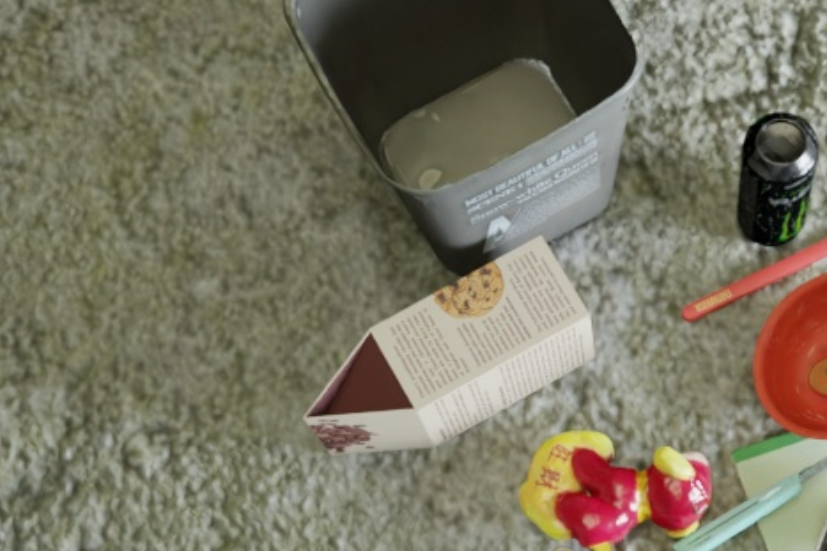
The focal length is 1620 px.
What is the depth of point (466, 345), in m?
1.132
